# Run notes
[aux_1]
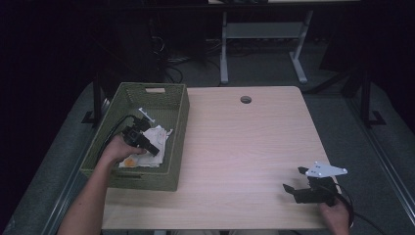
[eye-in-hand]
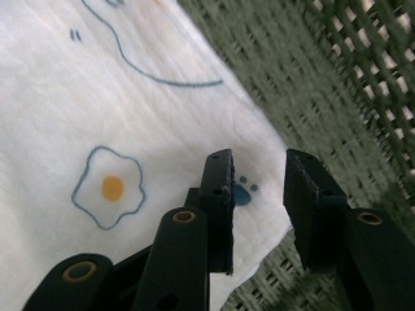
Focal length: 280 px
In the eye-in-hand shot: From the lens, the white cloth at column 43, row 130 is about ten centimetres away.
